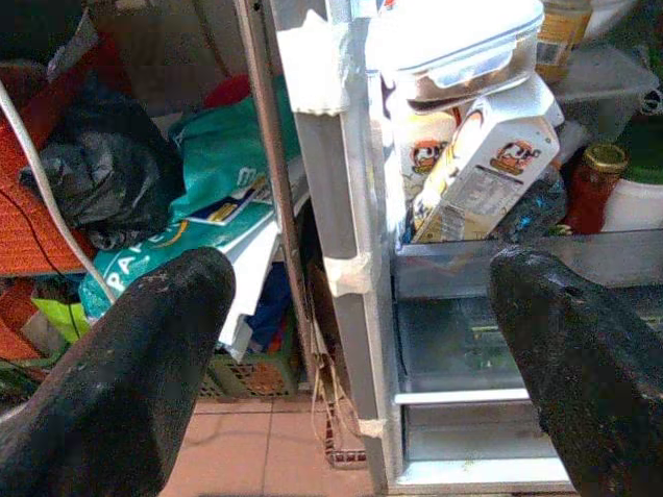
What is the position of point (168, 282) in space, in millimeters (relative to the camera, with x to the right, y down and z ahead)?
(-29, 6, 75)

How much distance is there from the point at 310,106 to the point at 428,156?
0.297m

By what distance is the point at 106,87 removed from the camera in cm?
51.7

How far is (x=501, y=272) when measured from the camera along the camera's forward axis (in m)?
0.095

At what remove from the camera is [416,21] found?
341 millimetres

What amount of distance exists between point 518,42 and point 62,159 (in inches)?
18.18

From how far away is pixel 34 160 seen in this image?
335 millimetres

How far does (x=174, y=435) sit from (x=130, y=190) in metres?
0.481

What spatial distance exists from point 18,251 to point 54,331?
0.271 metres

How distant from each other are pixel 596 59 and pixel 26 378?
1011 millimetres

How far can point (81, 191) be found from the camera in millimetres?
468

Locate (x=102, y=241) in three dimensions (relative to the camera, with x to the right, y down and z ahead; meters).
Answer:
(-0.286, -0.009, 0.524)

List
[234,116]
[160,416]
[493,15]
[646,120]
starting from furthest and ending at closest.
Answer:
1. [234,116]
2. [646,120]
3. [493,15]
4. [160,416]

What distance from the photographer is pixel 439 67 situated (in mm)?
350

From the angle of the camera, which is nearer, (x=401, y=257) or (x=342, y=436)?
(x=401, y=257)

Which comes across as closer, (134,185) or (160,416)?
(160,416)

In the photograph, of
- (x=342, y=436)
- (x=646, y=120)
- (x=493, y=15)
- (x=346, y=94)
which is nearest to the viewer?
(x=346, y=94)

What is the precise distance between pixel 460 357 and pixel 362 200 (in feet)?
1.033

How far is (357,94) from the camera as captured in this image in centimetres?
20.9

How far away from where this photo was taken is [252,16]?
1.110 ft

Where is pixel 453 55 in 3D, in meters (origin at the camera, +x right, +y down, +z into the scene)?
(0.101, -0.160, 0.345)

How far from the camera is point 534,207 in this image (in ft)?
1.365

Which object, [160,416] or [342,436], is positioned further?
[342,436]
